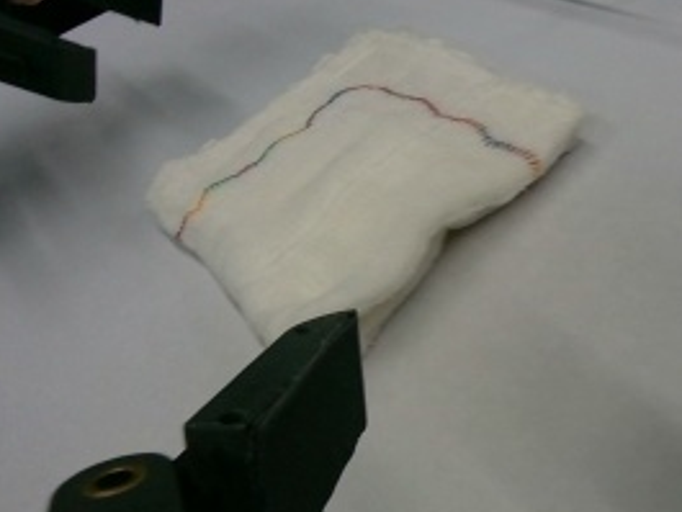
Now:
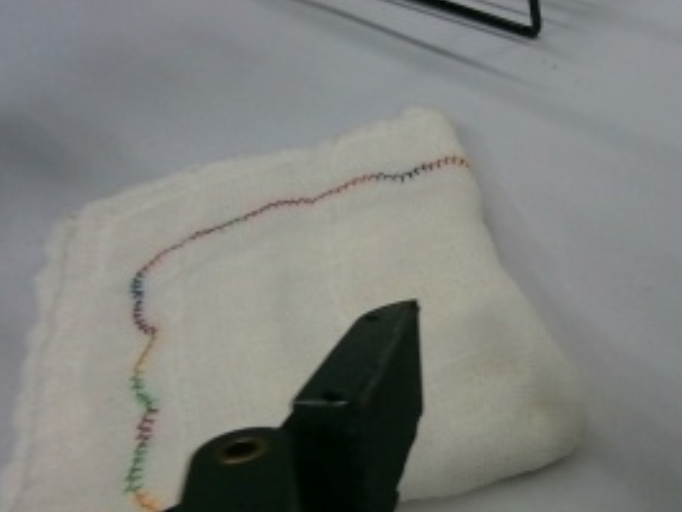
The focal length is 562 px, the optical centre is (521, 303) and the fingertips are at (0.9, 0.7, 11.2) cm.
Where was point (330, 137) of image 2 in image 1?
[503, 78]
